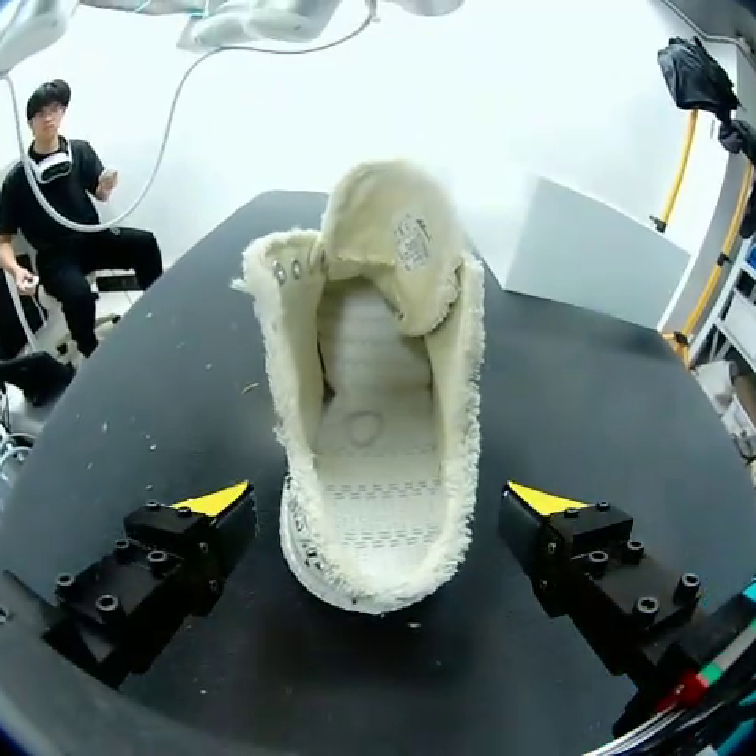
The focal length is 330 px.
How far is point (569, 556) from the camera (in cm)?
6.0
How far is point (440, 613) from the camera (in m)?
0.11
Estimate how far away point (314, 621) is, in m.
0.11
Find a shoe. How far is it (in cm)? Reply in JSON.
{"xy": [378, 380], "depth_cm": 20.3}
